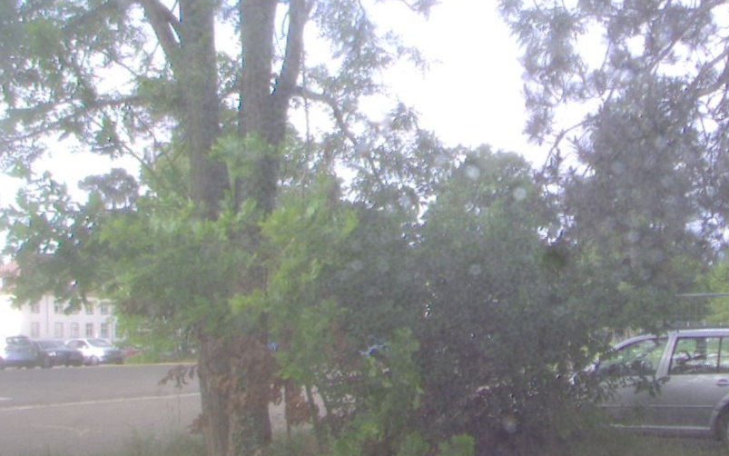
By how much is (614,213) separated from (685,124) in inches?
38.6

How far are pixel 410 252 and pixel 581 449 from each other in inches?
90.2

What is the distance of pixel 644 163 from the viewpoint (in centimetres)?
688

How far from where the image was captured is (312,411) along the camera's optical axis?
14.4 feet

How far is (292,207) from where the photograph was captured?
3563 millimetres

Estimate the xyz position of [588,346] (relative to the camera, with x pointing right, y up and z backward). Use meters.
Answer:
(1.82, -0.92, -7.02)

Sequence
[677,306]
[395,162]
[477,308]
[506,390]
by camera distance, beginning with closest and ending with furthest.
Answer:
1. [677,306]
2. [477,308]
3. [506,390]
4. [395,162]

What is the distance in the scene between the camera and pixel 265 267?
162 inches

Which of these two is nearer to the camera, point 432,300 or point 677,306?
point 677,306

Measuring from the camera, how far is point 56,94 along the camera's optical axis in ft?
13.6

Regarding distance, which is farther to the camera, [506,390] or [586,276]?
[586,276]

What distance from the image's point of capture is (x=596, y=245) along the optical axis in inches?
292

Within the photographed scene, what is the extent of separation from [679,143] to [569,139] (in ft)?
5.30

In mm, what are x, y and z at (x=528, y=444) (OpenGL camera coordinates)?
(1548, -1956, -8148)

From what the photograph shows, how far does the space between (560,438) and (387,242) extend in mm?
2490

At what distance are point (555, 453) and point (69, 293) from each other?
5211mm

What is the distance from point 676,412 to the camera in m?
9.84

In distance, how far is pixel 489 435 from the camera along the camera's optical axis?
8.06 m

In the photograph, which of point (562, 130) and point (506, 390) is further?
point (506, 390)

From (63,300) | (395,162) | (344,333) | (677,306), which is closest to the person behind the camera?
(63,300)

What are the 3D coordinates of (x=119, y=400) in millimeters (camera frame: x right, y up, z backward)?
(-5641, -3885, -21352)

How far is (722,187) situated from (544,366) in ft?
8.90

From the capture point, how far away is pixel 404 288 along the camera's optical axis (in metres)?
6.89
